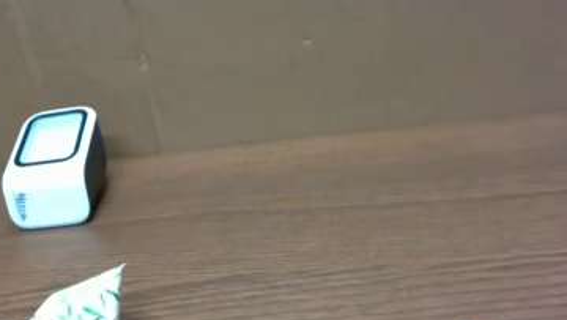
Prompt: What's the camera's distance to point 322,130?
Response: 24.8 in.

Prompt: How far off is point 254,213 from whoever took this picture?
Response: 19.1 in.

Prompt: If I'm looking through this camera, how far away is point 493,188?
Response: 19.0 in.

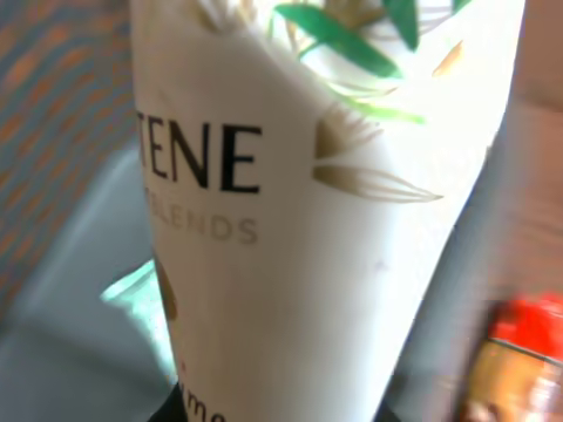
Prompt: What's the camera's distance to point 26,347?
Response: 13.7 in.

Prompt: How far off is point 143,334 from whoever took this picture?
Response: 14.5 in.

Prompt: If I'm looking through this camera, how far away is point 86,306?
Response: 14.4 in.

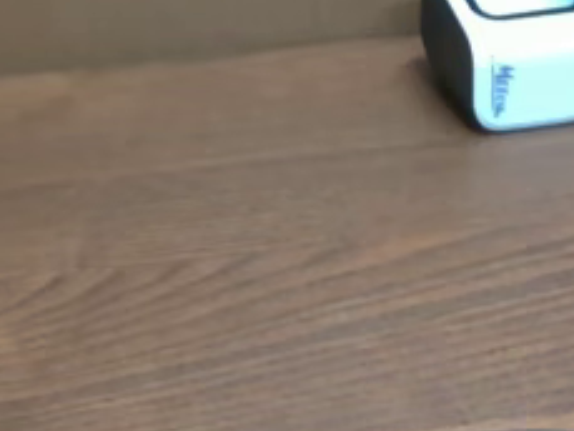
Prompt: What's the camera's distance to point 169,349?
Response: 13.8 in.

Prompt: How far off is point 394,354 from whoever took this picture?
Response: 13.7 in.

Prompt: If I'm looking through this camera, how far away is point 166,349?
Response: 13.9 in.

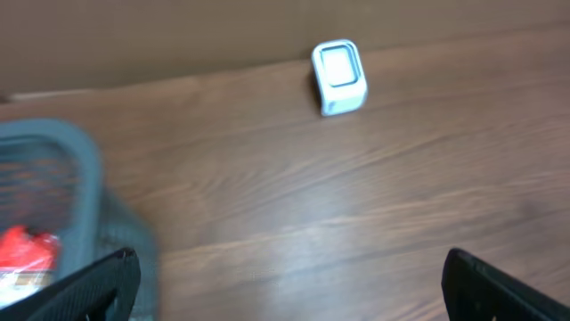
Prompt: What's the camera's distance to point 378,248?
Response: 19.9 in.

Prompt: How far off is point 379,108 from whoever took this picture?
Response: 24.7 in.

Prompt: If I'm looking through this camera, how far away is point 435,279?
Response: 3.6 in.

